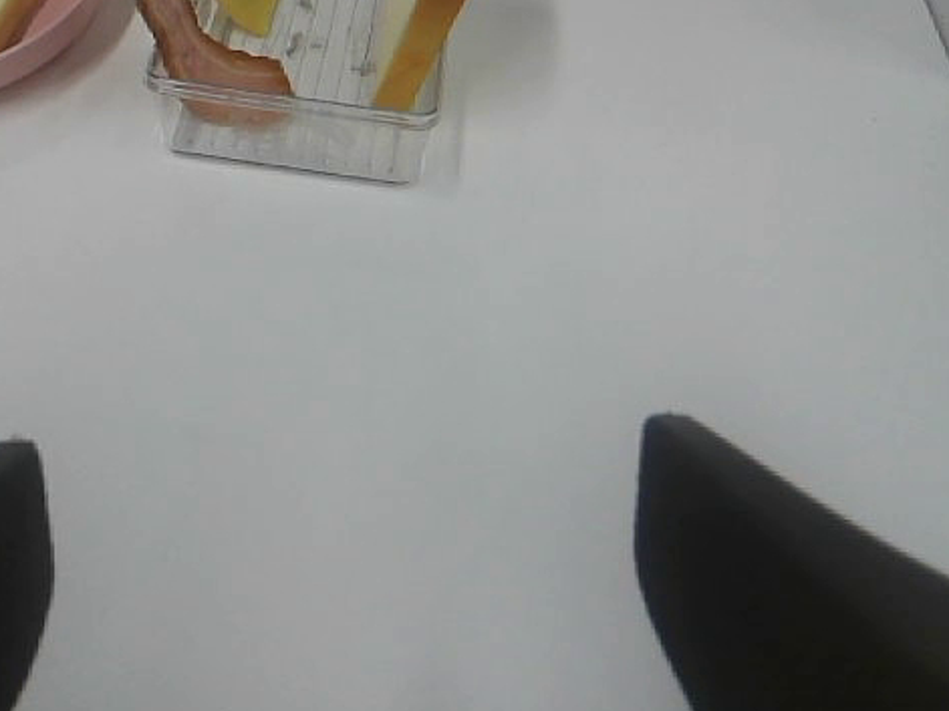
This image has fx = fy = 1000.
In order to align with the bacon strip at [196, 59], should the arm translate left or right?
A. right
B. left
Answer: B.
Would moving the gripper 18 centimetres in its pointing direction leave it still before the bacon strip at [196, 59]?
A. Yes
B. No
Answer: A.
